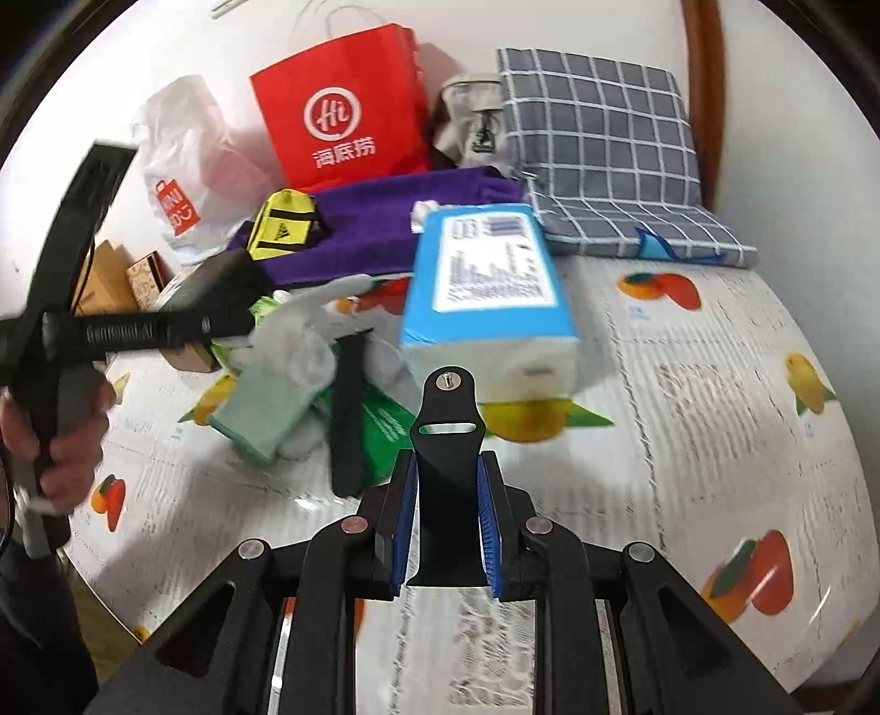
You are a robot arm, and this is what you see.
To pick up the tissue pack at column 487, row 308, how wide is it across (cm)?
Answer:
8.6
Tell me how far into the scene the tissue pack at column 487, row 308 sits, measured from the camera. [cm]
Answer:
17.1
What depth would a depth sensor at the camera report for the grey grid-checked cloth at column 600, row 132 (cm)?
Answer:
30.5
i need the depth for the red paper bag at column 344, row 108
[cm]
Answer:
34.5
